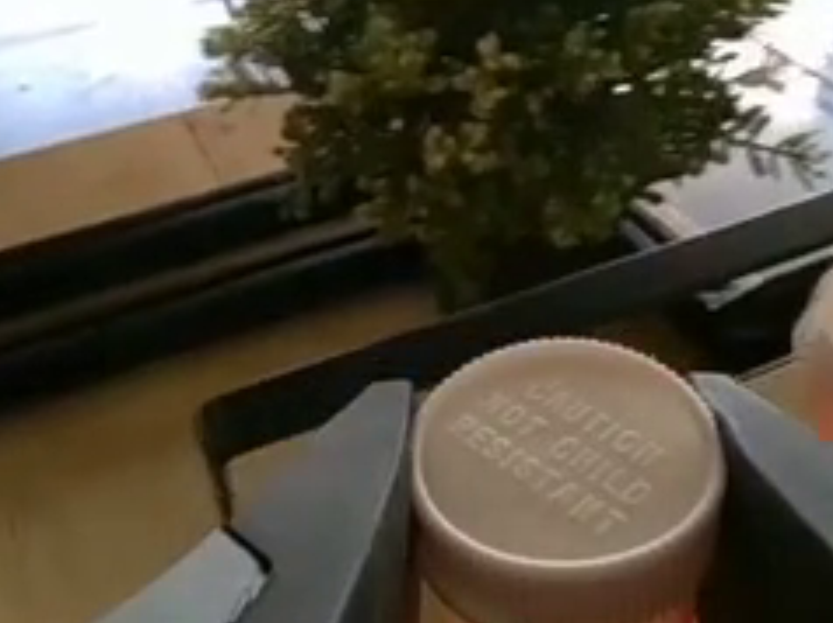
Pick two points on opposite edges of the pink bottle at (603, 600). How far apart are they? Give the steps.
Physical size ≈ 1.9 cm
Opposite edges: (446, 600), (691, 600)
Apparent size = 691 − 446 = 245 px
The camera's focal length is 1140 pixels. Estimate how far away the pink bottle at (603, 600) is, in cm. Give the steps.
Depth = focal length × physical size ÷ apparent size = 1140 × 1.9 ÷ 245 = 8.8 cm
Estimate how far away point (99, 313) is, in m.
0.43
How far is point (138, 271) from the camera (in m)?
0.46
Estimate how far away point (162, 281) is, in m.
0.45
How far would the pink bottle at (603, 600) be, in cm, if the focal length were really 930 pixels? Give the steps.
Depth = focal length × physical size ÷ apparent size = 930 × 1.9 ÷ 245 = 7.2 cm
